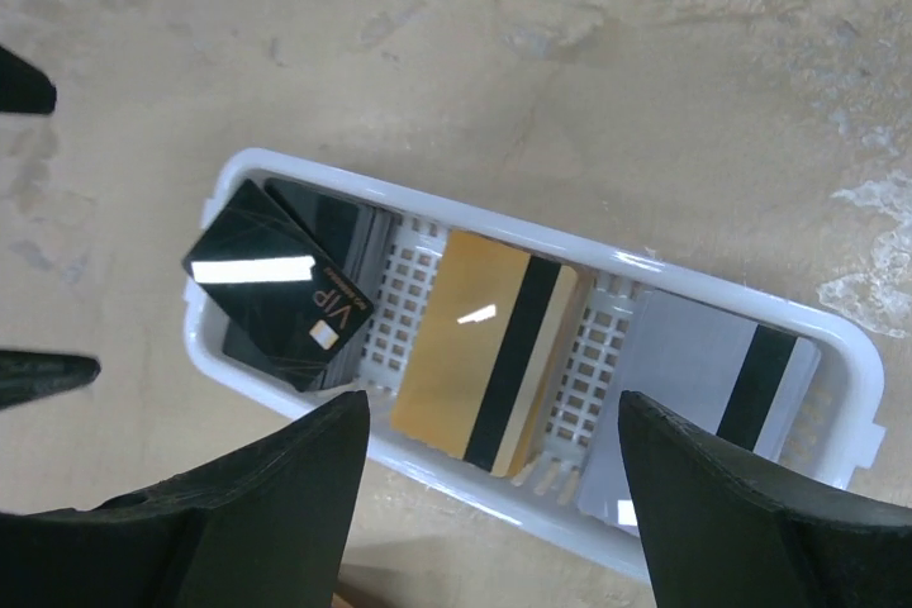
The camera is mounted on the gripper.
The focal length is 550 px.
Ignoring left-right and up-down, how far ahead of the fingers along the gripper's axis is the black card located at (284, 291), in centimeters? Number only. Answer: 9.0
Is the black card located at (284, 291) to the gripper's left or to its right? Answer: left
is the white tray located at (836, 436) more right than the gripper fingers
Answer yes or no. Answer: yes
